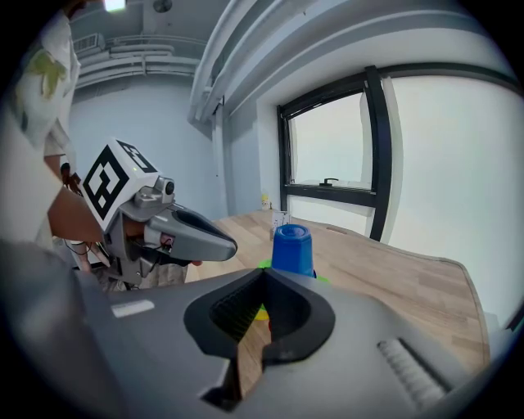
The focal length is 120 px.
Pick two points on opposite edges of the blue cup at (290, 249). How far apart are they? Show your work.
True size ≈ 4.8 cm
Endpoints: (272, 248), (311, 251)
Apparent size = sqrt((311 - 272)^2 + (251 - 248)^2) = 39 px
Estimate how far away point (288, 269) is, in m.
0.136
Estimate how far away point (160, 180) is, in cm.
12.4
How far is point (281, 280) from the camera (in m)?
0.084
